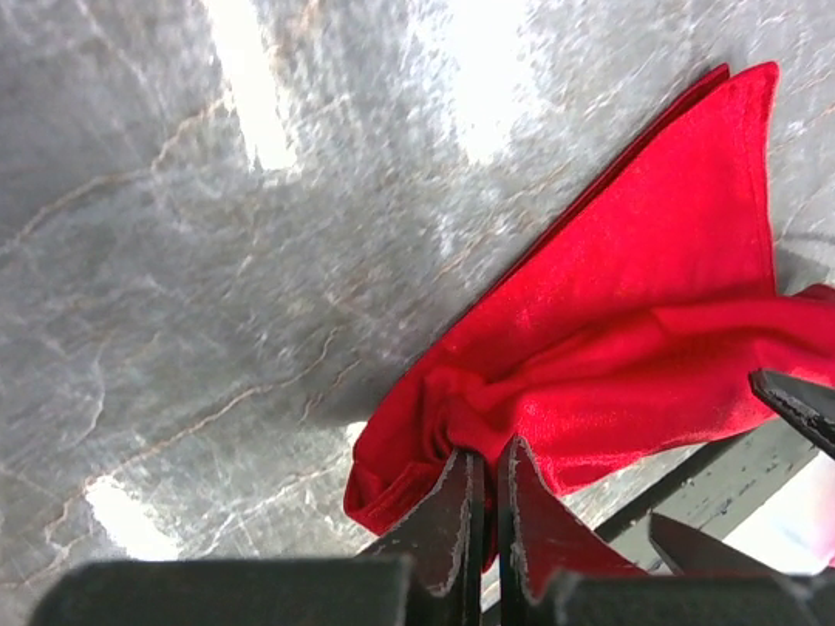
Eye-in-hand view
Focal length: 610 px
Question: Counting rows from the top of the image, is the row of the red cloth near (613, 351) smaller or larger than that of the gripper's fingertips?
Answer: smaller

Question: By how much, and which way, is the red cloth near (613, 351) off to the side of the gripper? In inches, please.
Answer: right by 1.5 inches

